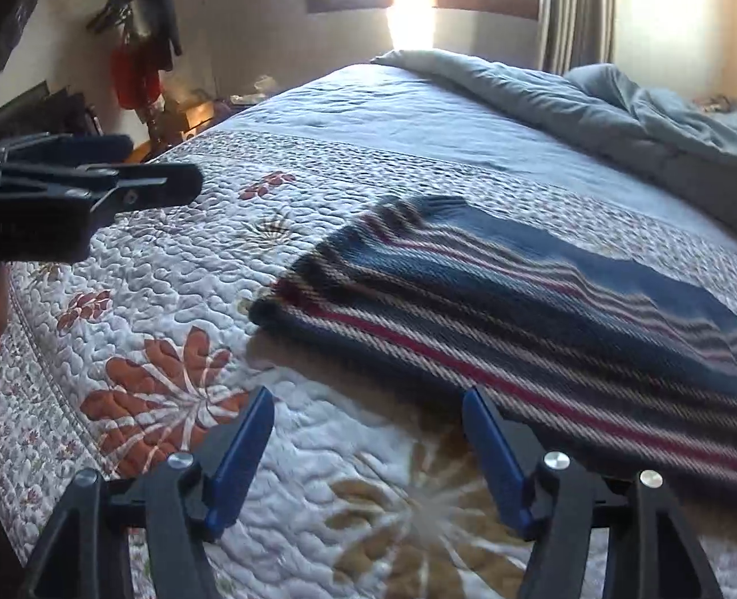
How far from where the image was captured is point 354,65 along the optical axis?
4.028ft

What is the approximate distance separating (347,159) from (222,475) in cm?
59.1

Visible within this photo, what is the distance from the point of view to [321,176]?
529mm

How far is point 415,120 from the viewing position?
770mm

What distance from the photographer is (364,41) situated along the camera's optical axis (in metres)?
1.682

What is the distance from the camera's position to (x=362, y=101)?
88.1cm

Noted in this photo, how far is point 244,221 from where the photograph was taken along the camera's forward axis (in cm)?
42.2

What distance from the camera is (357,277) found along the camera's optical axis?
297 millimetres

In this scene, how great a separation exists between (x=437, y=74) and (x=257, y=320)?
1.146 m

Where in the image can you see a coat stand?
[144,33]

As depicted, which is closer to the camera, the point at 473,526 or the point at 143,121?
the point at 473,526

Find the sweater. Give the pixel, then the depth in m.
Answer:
(538, 324), 0.239 m

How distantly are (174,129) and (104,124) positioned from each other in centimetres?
50.4

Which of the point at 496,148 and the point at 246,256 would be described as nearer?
the point at 246,256

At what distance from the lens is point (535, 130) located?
0.732 metres

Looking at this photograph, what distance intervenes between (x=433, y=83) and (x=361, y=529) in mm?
1237

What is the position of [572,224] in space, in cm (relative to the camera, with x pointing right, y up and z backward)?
(27.9, 10.5, -41.5)

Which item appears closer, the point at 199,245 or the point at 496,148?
the point at 199,245

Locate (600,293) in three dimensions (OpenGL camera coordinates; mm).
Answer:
(207, 6, -263)
